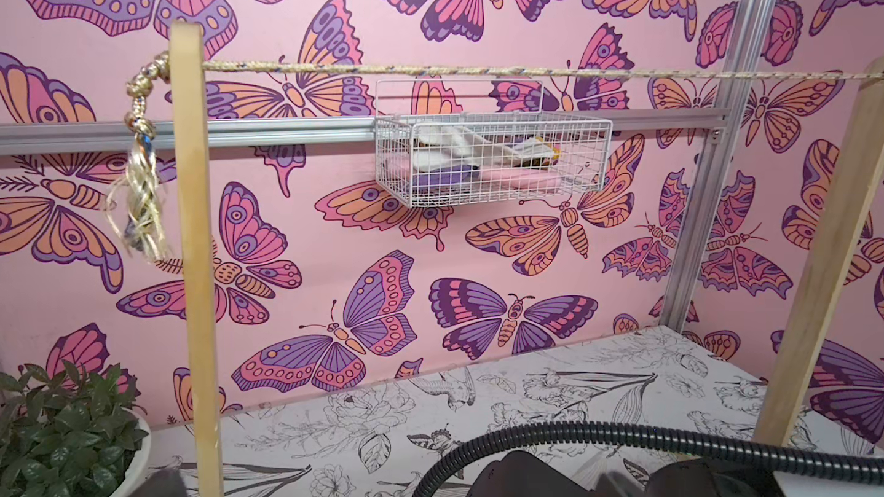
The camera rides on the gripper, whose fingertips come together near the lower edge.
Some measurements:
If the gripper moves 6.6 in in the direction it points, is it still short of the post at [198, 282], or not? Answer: No.
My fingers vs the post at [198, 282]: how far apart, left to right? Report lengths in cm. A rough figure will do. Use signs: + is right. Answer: -9
